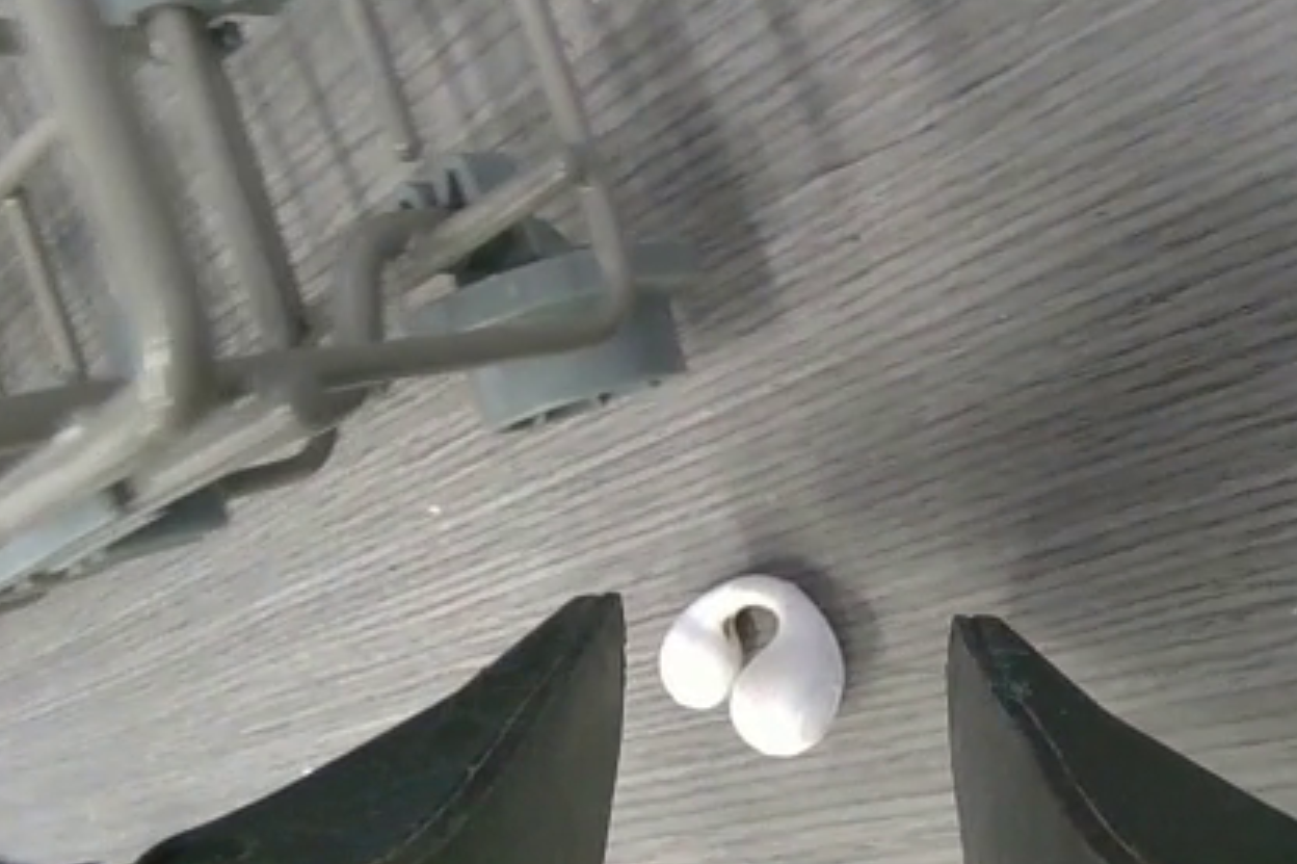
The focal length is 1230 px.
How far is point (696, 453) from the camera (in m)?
0.176
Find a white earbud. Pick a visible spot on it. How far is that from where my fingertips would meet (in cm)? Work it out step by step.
Where the fingertips would meet: pixel (779, 651), depth: about 14.9 cm
White earbud: pixel (781, 700), depth: about 16.5 cm
Ahead = object depth - fingertip depth = 16.5 - 14.9 = 1.6 cm
Right of the fingertips: about 0.0 cm
Down from the fingertips: about 0.8 cm
Total distance = sqrt(ahead^2 + right^2 + down^2) = sqrt(1.6^2 + 0.0^2 + 0.8^2) = 1.8 cm
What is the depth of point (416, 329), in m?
0.137
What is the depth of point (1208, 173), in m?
0.130
